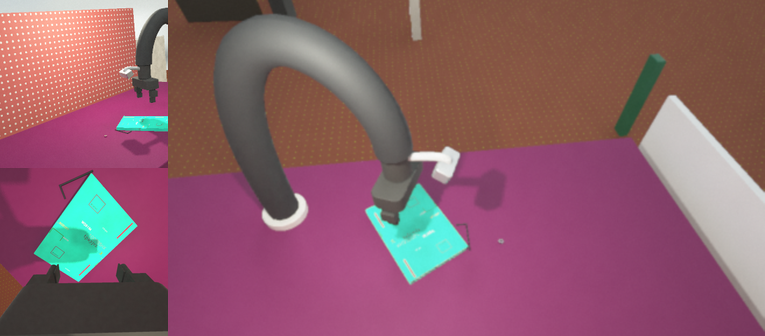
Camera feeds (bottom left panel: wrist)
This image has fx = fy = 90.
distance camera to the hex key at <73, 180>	172 millimetres
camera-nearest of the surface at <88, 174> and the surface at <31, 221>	the surface at <88, 174>
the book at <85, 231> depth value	204 millimetres
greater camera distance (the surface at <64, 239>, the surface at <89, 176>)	the surface at <64, 239>
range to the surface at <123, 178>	177 millimetres
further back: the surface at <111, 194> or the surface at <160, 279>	the surface at <160, 279>
